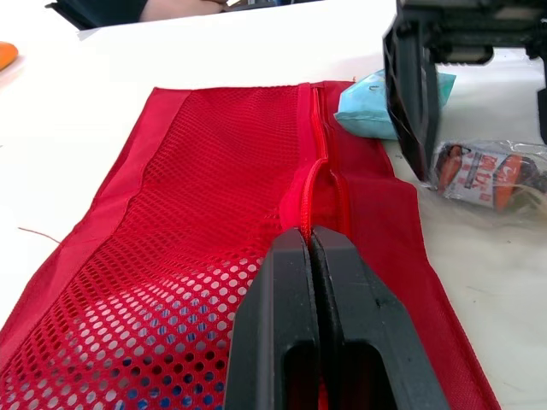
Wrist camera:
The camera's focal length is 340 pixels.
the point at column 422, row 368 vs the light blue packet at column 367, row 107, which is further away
Of the two, the point at column 422, row 368 and the light blue packet at column 367, row 107, the farther is the light blue packet at column 367, row 107.
